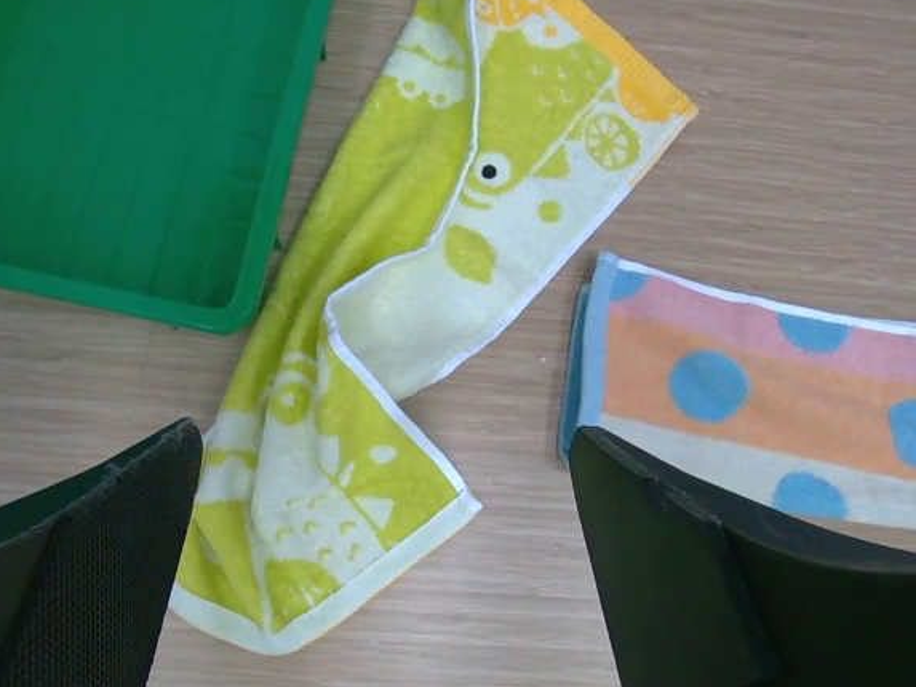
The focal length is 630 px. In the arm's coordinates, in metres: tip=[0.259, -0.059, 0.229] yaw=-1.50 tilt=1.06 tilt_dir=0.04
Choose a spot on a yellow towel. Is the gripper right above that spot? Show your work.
Yellow towel: pixel (512, 119)
Where the gripper would land: (373, 461)
Error right in the picture ~ 0.086 m
Error up in the picture ~ 0.212 m
Picture right, in the arm's axes = (cos(yaw), sin(yaw)) = (cos(-1.50), sin(-1.50)) = (0.071, -0.997)
Picture up, in the arm's axes = (-sin(yaw), cos(yaw)) = (0.997, 0.071)
Move = error right * picture right + error up * picture up = 0.086 * (0.071, -0.997) + 0.212 * (0.997, 0.071) = (0.217, -0.071) m
Target = tip + move = (0.259, -0.059) + (0.217, -0.071) = (0.476, -0.130) m
Distance to move = sqrt(0.217**2 + (-0.071)**2) = 0.228 m
Lined up (within 0.02 m)? 0.228 >= 0.02, so no
